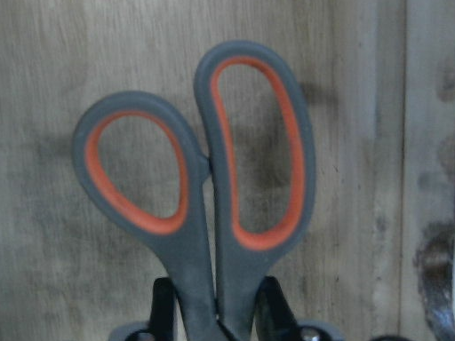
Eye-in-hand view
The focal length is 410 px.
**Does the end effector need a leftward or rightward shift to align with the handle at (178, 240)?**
Left.

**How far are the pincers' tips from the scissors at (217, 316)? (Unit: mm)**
14 mm.

